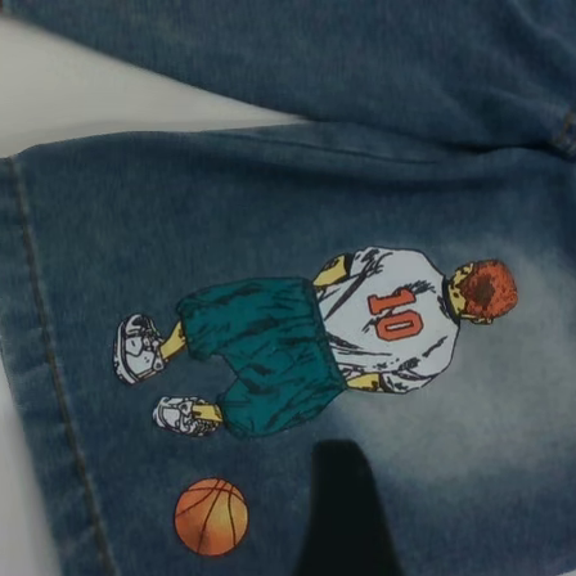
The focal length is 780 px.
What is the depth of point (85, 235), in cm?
27.5
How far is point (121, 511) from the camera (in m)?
0.261
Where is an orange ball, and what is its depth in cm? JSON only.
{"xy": [212, 511], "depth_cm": 26.5}
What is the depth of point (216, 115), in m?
0.294
